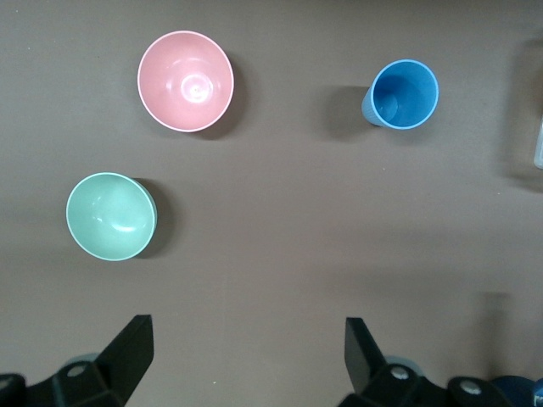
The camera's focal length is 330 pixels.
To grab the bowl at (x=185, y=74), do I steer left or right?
Left, as far as I can tell.
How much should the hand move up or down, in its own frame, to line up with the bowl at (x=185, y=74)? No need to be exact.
Move the gripper 9 in up.
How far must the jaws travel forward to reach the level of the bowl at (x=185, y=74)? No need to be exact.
About 14 in along the axis.
